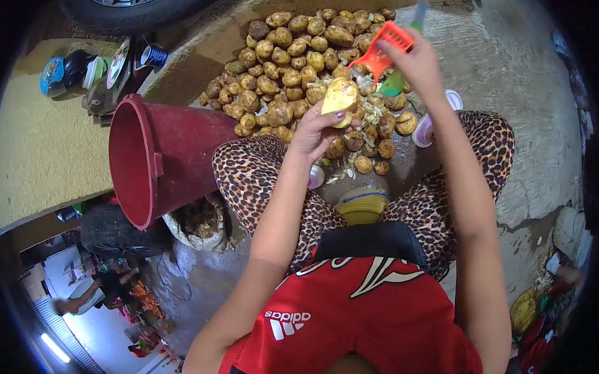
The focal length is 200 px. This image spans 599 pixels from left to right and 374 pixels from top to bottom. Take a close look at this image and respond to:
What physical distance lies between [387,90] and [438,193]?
1.552ft

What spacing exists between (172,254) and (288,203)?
146.6 cm

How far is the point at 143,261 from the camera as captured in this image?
139.7 centimetres

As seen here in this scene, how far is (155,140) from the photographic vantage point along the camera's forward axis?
420 millimetres

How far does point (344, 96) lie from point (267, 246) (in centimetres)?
28.1

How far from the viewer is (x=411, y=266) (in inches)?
8.88

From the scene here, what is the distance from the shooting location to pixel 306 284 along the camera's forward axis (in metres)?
0.241

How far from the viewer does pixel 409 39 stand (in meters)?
0.178

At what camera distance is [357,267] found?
24.4 cm

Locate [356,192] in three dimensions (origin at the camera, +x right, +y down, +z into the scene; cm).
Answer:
(22.8, 2.0, 77.2)

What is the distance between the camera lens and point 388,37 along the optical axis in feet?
0.660

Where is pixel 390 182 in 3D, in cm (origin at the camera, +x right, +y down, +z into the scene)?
(35.4, -1.6, 71.8)

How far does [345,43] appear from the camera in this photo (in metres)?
0.511

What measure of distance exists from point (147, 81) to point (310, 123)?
80.4 cm

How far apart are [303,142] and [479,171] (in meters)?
0.277

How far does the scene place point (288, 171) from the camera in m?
0.340

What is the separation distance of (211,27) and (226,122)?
1.278 feet

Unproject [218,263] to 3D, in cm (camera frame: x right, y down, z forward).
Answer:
(-51.6, 49.4, 113.1)
